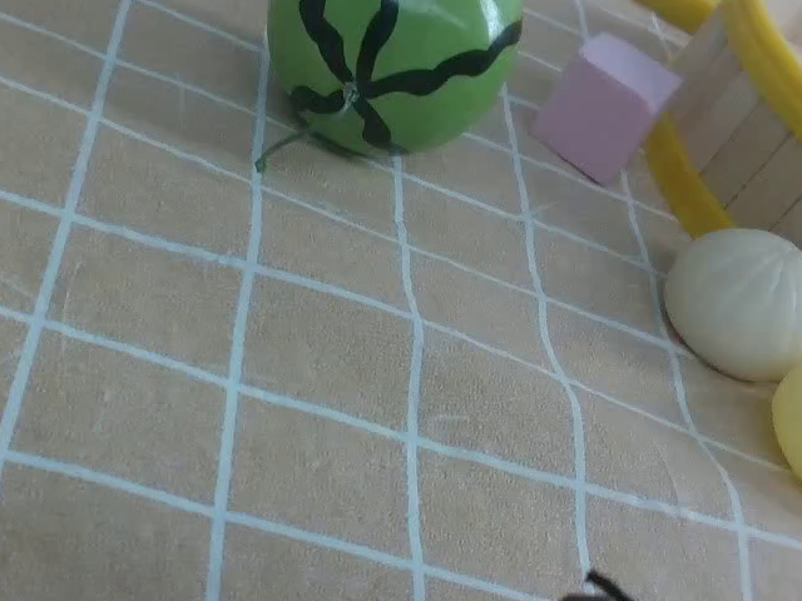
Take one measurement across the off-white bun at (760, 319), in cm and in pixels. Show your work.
Real size ~ 4.9 cm
Edges: (702, 235), (792, 366)
Size in the image = sqrt((792 - 702)**2 + (366 - 235)**2) = 159 px
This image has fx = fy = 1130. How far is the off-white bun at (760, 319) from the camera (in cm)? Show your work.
Distance = focal length * real size / size in the image = 1130 * 4.9 / 159 = 34.8 cm
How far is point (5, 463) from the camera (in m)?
0.23
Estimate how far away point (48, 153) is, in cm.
29.2
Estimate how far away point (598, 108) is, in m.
0.40
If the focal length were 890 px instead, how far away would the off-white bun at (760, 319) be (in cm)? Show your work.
Distance = focal length * real size / size in the image = 890 * 4.9 / 159 = 27.4 cm
